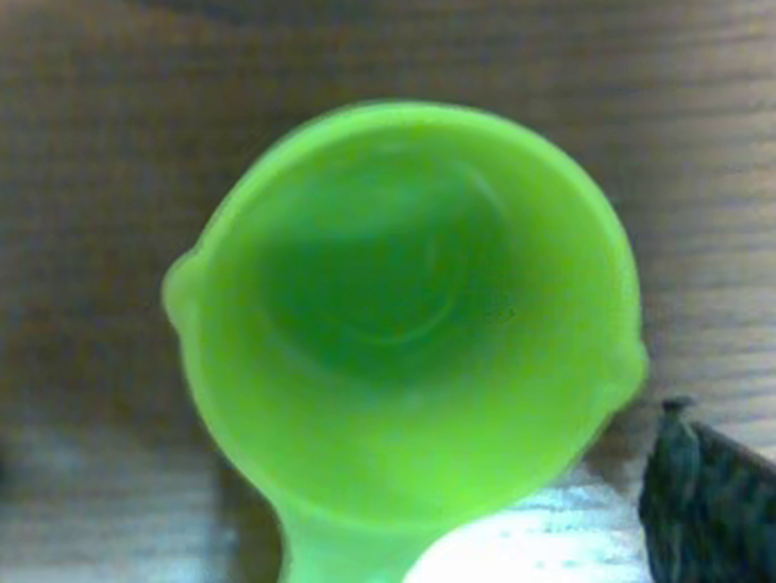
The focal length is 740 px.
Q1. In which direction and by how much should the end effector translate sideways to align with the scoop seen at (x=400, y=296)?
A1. 11mm to the right.

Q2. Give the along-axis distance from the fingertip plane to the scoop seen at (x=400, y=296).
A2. About 9mm.

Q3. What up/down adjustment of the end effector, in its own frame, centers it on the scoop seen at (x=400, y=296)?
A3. 20mm up.

